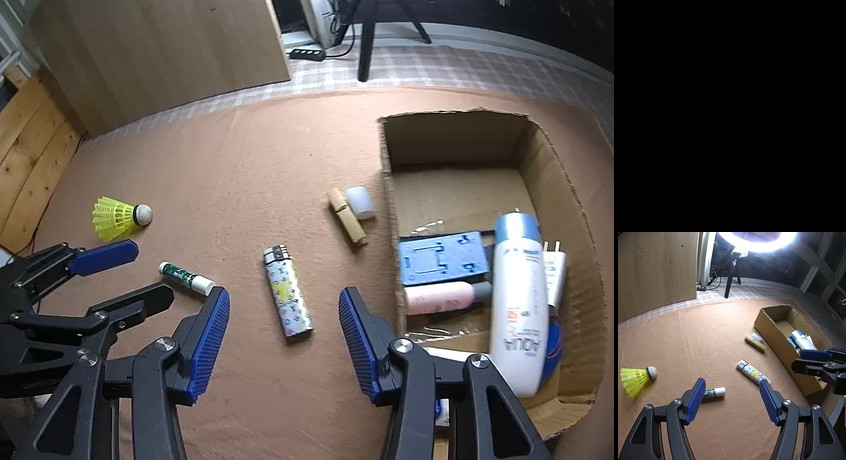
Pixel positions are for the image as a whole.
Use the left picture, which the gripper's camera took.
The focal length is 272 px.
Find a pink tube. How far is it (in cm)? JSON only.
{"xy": [444, 297], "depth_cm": 16.1}
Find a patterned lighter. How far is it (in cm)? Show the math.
Pixel: (289, 294)
Endpoints: (273, 298), (300, 289)
Size in the image = √((300 − 273)² + (298 − 289)²) = 28 px
Real size ≈ 2.3 cm
Distance = focal length × real size / size in the image = 272 × 2.3 / 28 = 22.3 cm
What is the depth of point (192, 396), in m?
0.063
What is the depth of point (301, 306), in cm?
20.5
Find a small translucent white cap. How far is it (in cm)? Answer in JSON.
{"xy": [358, 202], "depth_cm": 22.9}
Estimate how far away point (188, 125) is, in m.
0.396
